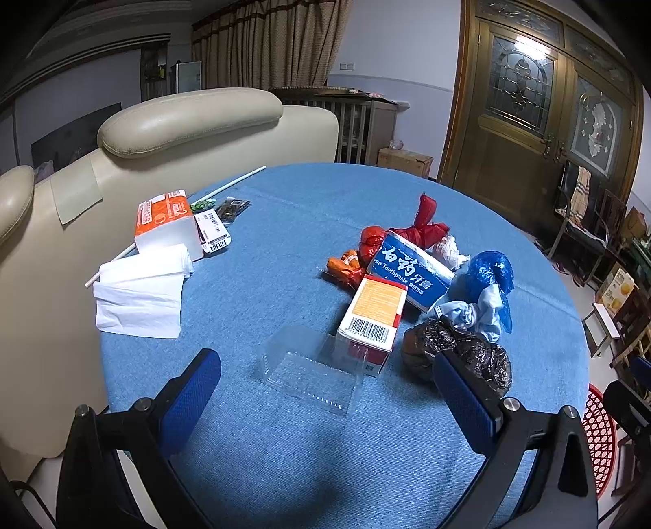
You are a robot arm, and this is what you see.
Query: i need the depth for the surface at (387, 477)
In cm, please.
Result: 14.4 cm
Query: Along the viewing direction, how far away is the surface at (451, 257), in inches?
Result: 12.3 in
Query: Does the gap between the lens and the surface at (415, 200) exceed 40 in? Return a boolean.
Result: False
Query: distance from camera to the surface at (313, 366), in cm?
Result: 22.2 cm
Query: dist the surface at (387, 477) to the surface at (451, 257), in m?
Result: 0.279 m
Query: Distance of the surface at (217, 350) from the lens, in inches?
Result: 8.9 in
